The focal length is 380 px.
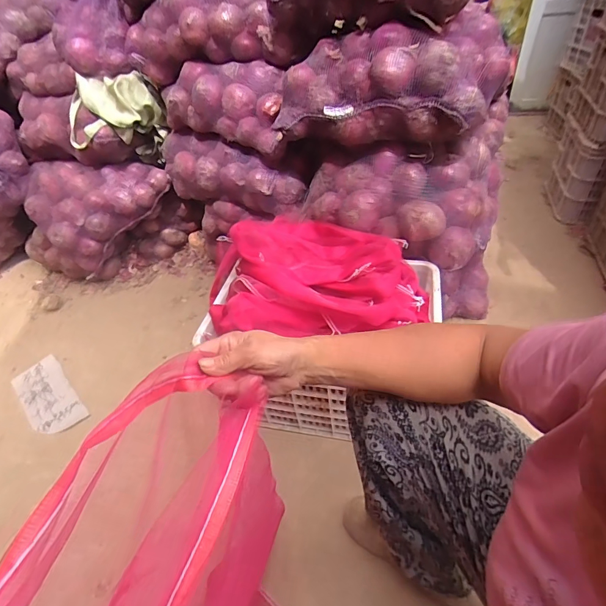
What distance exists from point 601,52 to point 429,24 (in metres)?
0.809

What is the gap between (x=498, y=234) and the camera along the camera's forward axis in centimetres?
137.6

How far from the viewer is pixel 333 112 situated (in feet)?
2.688

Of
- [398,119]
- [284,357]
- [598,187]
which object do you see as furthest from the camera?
[598,187]

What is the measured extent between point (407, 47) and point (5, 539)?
4.285 ft

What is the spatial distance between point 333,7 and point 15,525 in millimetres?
1295

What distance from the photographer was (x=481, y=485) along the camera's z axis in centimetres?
43.4

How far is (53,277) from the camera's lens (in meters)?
1.458

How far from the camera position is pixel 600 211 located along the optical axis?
125.2 cm

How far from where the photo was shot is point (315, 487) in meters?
0.843

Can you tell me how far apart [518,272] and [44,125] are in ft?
5.245

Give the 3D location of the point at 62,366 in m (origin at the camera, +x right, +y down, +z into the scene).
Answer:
(-0.744, 0.196, 1.178)

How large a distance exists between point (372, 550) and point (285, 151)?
3.021 ft

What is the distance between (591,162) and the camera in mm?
1197

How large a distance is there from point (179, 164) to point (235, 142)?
0.759 ft

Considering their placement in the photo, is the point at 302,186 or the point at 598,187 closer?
the point at 302,186

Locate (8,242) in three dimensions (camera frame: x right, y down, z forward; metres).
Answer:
(-1.111, -0.229, 1.434)

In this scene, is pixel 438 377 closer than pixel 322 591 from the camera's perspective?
Yes

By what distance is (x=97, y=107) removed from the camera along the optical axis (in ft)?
3.740

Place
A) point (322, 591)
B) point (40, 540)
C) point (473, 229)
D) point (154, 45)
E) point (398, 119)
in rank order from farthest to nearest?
1. point (154, 45)
2. point (473, 229)
3. point (398, 119)
4. point (322, 591)
5. point (40, 540)

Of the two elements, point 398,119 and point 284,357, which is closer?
point 284,357

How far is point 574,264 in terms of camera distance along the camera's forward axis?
1226 millimetres

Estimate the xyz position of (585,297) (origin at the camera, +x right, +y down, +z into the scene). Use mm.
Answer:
(860, -18, 1158)
